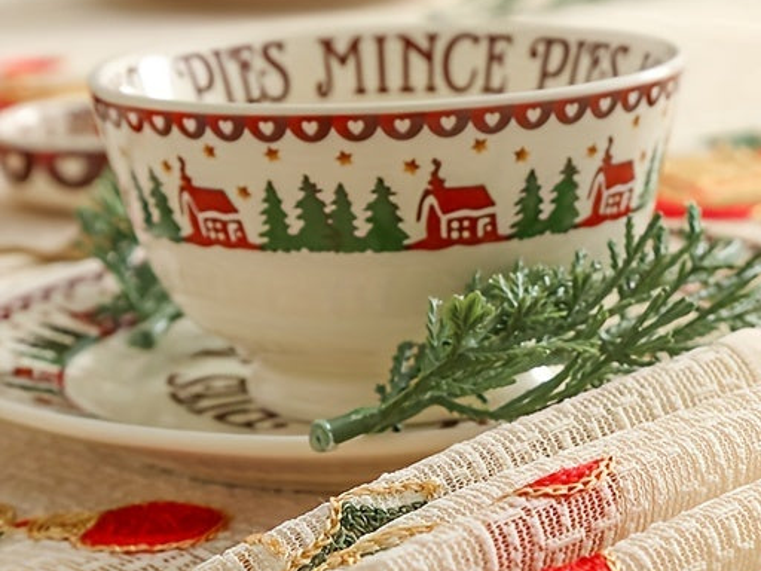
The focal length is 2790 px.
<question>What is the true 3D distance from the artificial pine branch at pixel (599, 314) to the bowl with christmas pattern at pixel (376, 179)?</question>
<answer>65 millimetres</answer>
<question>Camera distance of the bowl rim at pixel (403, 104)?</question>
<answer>669 millimetres</answer>
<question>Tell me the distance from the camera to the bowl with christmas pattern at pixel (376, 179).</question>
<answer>675 millimetres</answer>
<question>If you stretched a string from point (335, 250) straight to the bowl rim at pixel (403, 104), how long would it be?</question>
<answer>40 millimetres</answer>
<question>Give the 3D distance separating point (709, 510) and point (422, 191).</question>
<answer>129 millimetres</answer>
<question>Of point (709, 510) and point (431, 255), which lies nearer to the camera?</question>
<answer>point (709, 510)</answer>
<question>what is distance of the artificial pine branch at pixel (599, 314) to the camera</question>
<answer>658 millimetres</answer>
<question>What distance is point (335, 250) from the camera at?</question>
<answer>680 millimetres</answer>
